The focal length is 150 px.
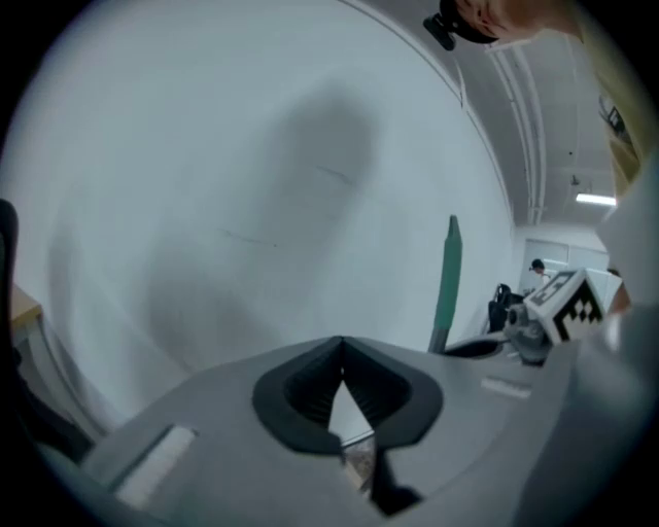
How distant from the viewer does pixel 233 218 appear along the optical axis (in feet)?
0.794

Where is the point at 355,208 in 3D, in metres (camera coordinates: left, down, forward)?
(-0.049, -0.126, 0.354)

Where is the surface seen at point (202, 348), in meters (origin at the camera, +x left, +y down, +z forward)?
(0.271, 0.177, 0.235)

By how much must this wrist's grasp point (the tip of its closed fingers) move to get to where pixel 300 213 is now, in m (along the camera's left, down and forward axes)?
(0.078, -0.150, 0.188)

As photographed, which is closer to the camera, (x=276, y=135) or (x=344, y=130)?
(x=276, y=135)

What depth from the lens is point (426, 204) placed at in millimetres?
475

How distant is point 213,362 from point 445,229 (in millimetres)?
856

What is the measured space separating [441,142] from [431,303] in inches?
27.08

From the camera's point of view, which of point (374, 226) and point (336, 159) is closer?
point (336, 159)

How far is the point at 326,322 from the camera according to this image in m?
0.364

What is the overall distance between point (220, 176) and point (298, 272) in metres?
0.234

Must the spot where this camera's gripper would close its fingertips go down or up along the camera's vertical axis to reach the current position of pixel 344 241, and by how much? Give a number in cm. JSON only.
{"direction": "up", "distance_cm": 10.0}

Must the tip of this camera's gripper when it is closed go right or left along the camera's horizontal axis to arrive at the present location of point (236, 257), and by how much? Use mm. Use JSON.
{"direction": "left", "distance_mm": 187}

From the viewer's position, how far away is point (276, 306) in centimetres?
30.2

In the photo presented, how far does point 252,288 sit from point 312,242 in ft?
0.495

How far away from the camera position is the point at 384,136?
14.01 inches

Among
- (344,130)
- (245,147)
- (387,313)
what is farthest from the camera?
(387,313)

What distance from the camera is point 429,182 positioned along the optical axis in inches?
18.45

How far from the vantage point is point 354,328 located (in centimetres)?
40.9

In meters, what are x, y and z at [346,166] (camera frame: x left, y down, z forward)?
(-0.026, -0.221, 0.325)

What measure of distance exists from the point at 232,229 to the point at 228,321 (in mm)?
179

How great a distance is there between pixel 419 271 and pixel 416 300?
11.0 centimetres

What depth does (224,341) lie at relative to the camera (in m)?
0.258

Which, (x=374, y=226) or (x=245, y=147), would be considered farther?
(x=374, y=226)

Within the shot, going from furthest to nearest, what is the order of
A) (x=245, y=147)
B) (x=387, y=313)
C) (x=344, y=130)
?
(x=387, y=313), (x=344, y=130), (x=245, y=147)

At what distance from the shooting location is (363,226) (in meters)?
0.372

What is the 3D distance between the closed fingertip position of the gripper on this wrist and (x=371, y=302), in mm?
330
